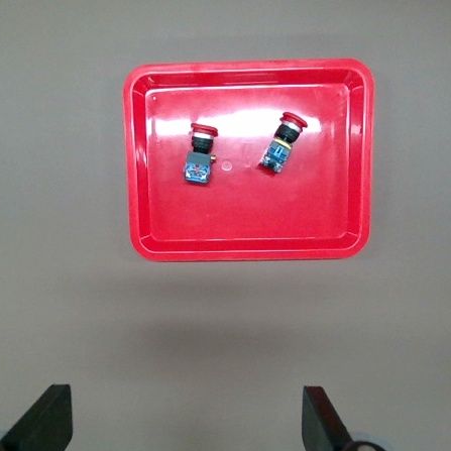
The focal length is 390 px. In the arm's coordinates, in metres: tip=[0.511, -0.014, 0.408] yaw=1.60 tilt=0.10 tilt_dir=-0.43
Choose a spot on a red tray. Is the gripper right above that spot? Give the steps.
Red tray: pixel (307, 211)
Where the gripper would land: (218, 240)
Gap right in the picture ≈ 0.128 m
Gap up in the picture ≈ 0.039 m
Picture right, in the arm's axes = (cos(yaw), sin(yaw)) = (cos(1.60), sin(1.60)) = (-0.029, 1.000)
Picture up, in the arm's axes = (-sin(yaw), cos(yaw)) = (-1.000, -0.029)
Move = gap right × picture right + gap up × picture up = 0.128 × (-0.029, 1.000) + 0.039 × (-1.000, -0.029) = (-0.043, 0.127) m
New position = tip + move = (0.511, -0.014) + (-0.043, 0.127) = (0.468, 0.113) m
Distance to move = √((-0.043)² + 0.127²) = 0.134 m
Lined up (within 0.02 m)? 0.134 ≥ 0.02, so no
